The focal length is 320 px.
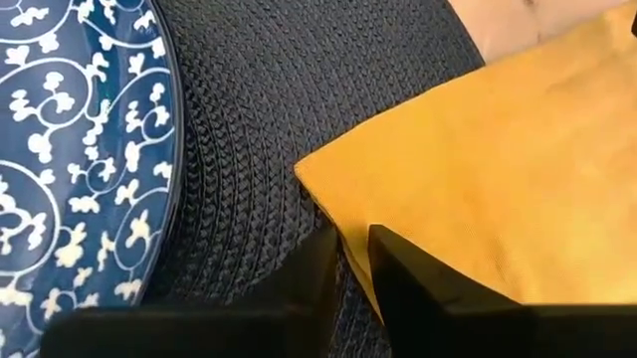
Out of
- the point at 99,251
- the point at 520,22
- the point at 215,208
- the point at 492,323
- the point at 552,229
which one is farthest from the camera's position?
the point at 520,22

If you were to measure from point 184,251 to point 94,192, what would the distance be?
0.098 feet

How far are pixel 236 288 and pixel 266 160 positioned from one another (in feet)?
0.142

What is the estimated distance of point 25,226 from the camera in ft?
0.281

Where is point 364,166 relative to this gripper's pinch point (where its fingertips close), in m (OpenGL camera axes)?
(0.006, 0.024, -0.009)

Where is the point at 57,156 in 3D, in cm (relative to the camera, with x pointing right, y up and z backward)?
(-7.6, 0.7, -9.1)

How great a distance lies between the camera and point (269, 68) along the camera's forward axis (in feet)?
0.400

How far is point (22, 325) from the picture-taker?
78mm

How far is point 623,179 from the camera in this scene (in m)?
0.144

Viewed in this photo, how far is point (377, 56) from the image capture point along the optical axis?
0.441 ft

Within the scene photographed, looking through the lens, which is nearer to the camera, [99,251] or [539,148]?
[99,251]

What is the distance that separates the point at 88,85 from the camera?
0.095m

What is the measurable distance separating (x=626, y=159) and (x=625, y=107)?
27 millimetres

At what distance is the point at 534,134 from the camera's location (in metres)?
0.140

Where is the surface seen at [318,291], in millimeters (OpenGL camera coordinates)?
(0, -21, -61)

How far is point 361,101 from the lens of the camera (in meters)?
0.127

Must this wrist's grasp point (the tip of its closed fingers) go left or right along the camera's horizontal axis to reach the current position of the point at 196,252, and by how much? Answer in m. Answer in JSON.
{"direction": "left", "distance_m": 0.050}

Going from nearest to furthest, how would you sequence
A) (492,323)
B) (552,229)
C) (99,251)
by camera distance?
(492,323) < (99,251) < (552,229)

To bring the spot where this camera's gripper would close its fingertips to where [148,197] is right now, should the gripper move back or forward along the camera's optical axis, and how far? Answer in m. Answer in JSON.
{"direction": "back", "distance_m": 0.025}

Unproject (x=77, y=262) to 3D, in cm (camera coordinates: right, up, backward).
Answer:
(-6.3, -2.1, -8.2)

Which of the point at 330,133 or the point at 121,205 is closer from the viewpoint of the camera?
the point at 121,205

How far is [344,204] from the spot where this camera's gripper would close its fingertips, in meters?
0.011

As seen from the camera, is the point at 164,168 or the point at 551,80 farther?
the point at 551,80

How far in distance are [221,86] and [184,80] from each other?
1.3 cm

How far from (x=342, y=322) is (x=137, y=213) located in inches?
2.75

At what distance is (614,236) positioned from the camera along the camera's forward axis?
0.445 ft

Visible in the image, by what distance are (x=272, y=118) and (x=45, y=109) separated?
68 millimetres
